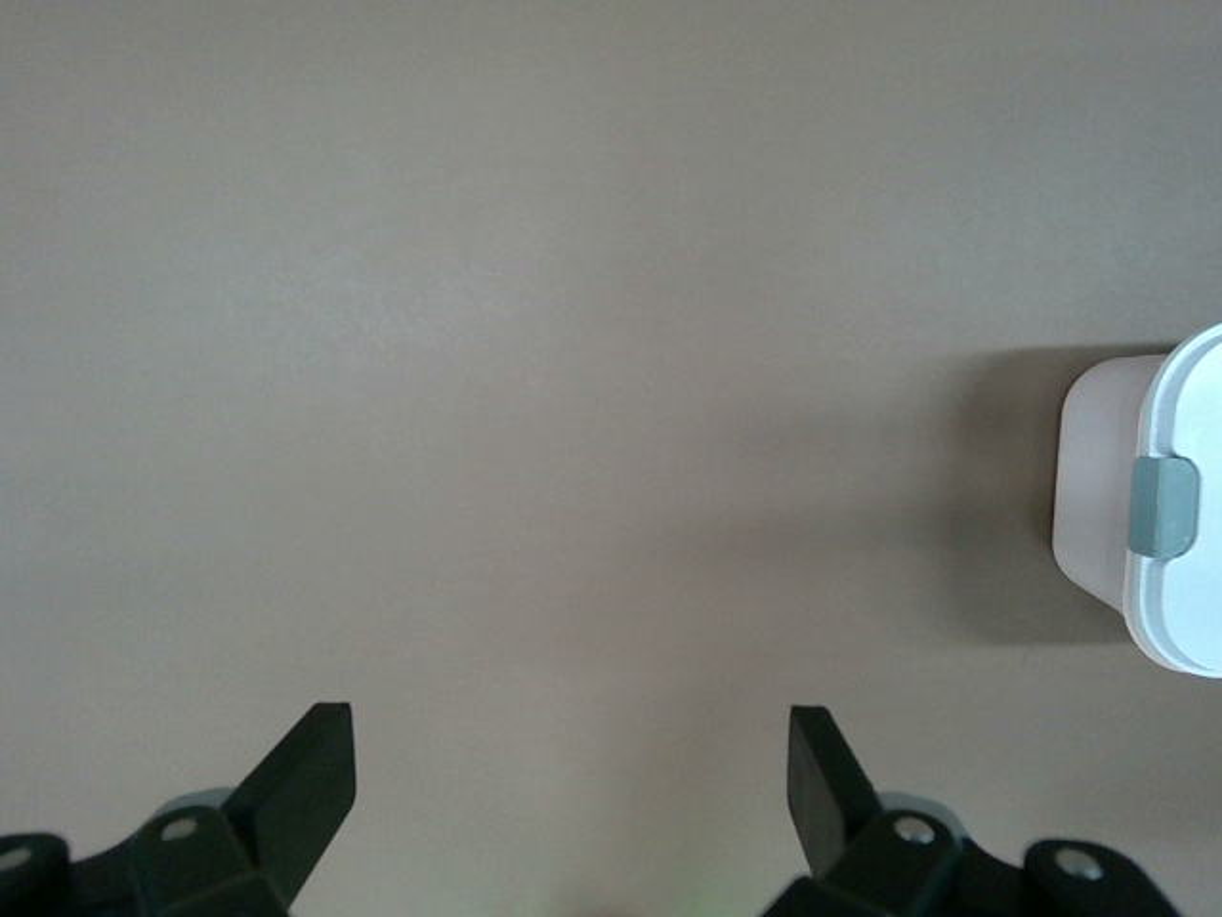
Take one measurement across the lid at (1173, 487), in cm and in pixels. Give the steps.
Actual size ≈ 21.2 cm
Edges: (1173, 354), (1173, 667)
Size in the image = 667 − 354 = 313 px
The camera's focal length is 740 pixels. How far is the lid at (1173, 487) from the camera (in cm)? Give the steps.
Distance from the camera = focal length × actual size ÷ size in the image = 740 × 21.2 ÷ 313 = 50.1 cm
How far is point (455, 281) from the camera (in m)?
0.593
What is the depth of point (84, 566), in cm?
62.5
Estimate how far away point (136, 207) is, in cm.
58.0
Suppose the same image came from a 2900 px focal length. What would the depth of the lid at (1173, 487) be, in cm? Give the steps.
Distance from the camera = focal length × actual size ÷ size in the image = 2900 × 21.2 ÷ 313 = 196.4 cm
